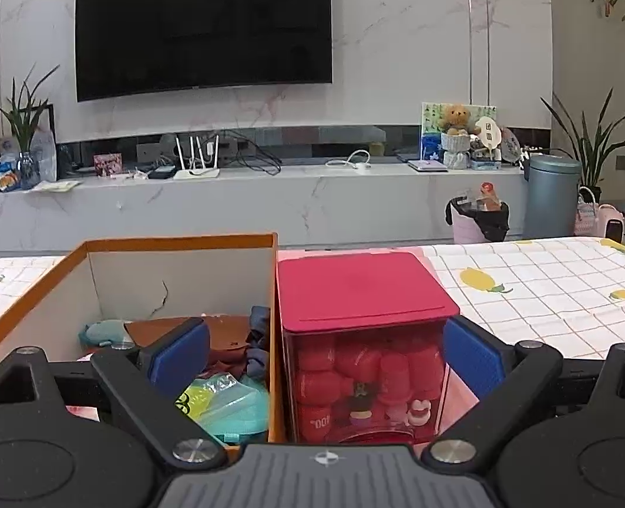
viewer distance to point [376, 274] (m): 0.340
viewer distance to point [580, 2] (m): 1.715
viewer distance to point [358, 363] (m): 0.292
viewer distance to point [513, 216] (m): 1.820
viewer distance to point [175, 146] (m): 1.913
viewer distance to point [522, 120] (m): 1.942
